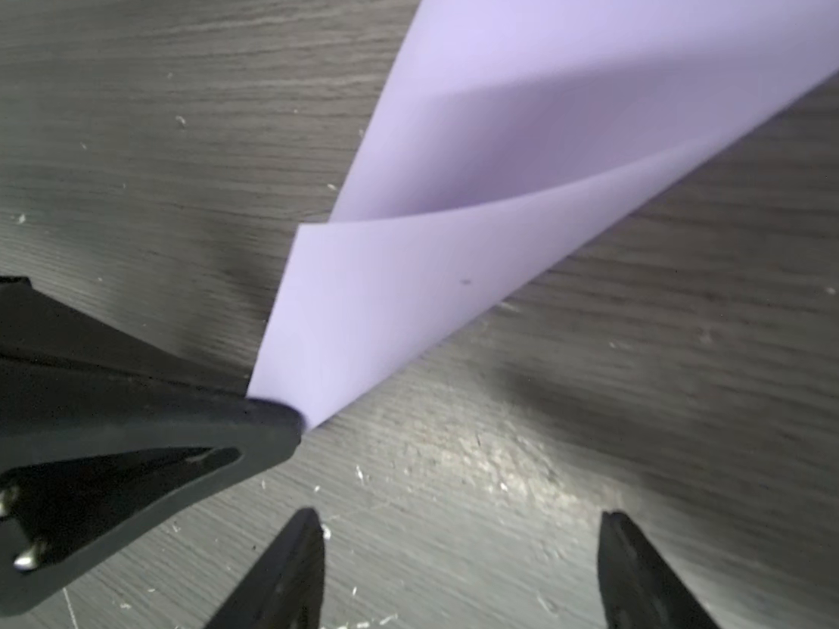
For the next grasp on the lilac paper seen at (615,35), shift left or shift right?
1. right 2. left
1. right
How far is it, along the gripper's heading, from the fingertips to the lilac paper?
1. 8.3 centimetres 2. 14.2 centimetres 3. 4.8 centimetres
3. 4.8 centimetres
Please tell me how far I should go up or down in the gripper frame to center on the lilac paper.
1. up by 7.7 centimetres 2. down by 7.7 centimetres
1. up by 7.7 centimetres
